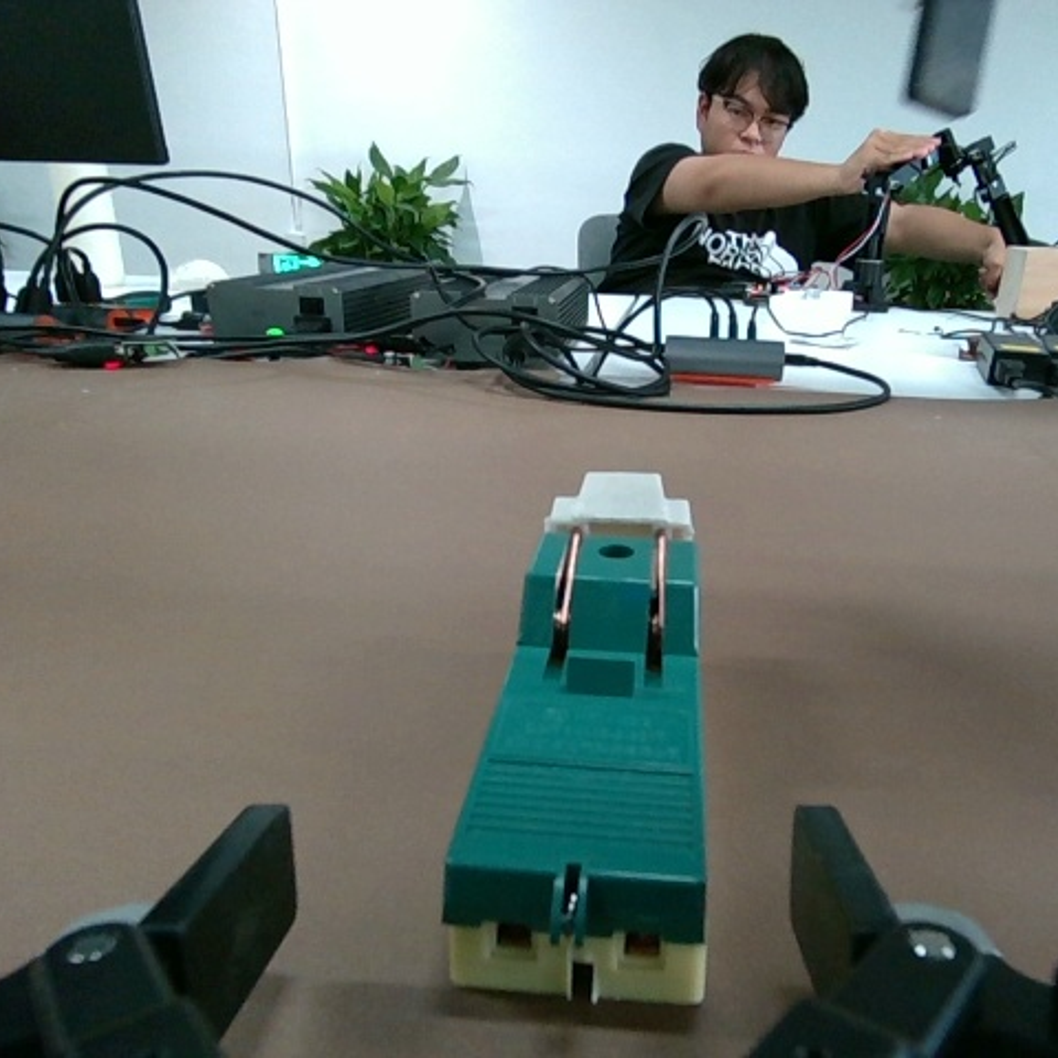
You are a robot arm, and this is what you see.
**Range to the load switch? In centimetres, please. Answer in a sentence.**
The camera is 16.0 cm from the load switch.

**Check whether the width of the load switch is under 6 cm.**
yes

